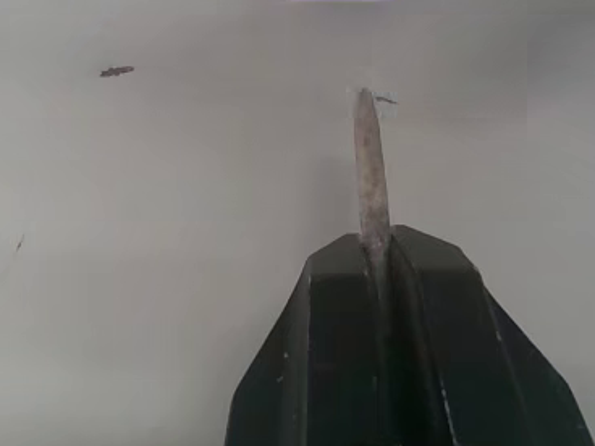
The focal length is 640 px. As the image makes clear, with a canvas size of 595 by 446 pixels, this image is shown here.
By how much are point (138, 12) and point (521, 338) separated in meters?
0.128

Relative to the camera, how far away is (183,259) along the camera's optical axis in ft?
0.407

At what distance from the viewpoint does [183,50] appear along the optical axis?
15.2cm

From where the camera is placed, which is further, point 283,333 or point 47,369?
point 47,369

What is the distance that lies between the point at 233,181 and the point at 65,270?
0.121ft

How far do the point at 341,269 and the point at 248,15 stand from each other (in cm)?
10.2

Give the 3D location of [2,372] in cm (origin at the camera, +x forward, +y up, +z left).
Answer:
(11.3, -2.6, 5.1)

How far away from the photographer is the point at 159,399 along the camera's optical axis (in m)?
0.111

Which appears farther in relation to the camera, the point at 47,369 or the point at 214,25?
the point at 214,25

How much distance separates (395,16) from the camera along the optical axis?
0.161 metres

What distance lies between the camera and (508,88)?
5.90 inches

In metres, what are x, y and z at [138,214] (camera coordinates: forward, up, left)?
(0.129, 0.002, 0.032)

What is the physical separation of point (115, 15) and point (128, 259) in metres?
0.068

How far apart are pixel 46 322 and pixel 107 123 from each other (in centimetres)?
4.6

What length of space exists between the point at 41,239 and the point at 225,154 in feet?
0.133

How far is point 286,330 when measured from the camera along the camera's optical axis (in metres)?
0.076

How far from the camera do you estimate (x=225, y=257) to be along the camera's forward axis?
0.124 meters

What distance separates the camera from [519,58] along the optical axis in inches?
6.09

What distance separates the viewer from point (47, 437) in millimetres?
108

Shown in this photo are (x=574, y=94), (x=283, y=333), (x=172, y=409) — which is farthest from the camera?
(x=574, y=94)

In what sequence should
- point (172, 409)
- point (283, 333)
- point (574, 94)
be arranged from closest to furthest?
1. point (283, 333)
2. point (172, 409)
3. point (574, 94)

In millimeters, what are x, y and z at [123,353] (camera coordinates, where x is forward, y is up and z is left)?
(115, -23, 31)
